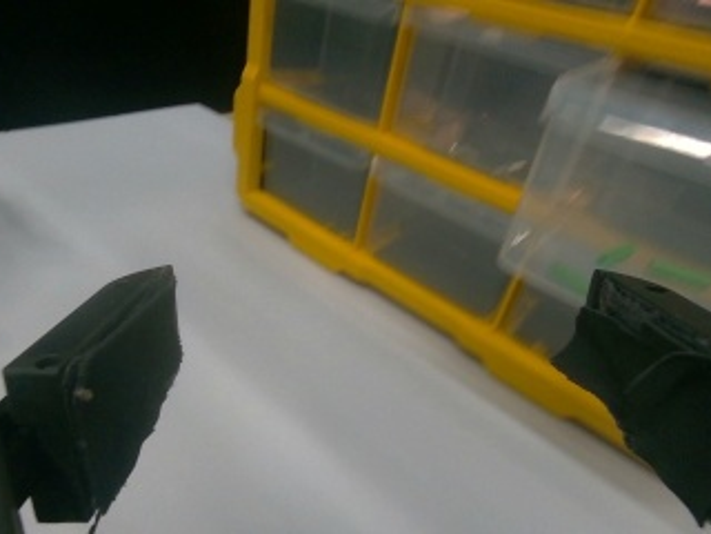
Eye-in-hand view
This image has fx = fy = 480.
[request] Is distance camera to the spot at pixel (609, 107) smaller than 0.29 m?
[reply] Yes
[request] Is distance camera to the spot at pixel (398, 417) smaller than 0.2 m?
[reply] No
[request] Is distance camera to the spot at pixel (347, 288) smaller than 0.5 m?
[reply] Yes
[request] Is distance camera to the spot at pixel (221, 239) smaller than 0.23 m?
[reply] No
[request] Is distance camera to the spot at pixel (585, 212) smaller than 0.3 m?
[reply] Yes
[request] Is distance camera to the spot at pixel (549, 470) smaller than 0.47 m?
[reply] Yes
